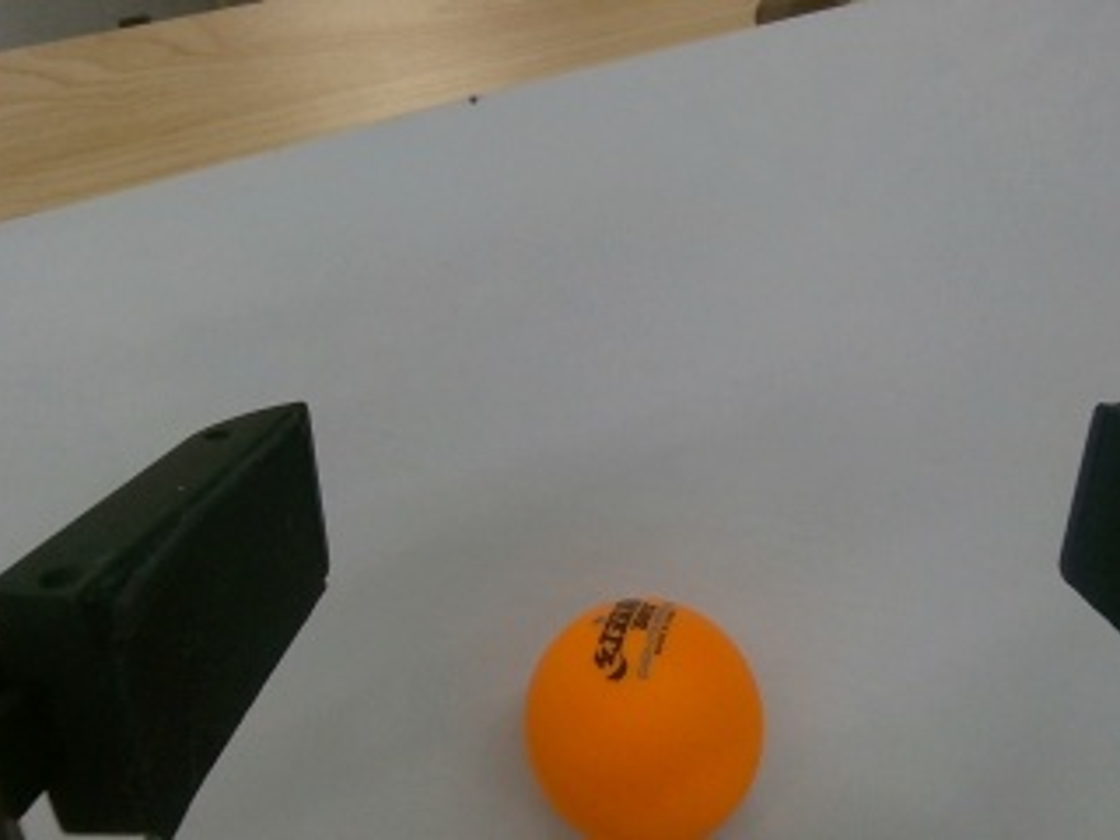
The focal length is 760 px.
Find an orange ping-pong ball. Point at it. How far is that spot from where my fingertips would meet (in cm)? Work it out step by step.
Where the fingertips would meet: at (680, 433), depth: about 11.2 cm
Orange ping-pong ball: at (642, 719), depth: about 11.3 cm
Ahead = object depth - fingertip depth = 11.3 - 11.2 = 0.1 cm
Right of the fingertips: about -0.5 cm
Down from the fingertips: about 4.3 cm
Straight-line distance = sqrt(ahead^2 + right^2 + down^2) = sqrt(0.1^2 + (-0.5)^2 + 4.3^2) = 4.3 cm
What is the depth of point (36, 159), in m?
0.233
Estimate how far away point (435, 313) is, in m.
0.192
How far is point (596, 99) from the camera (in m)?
0.235
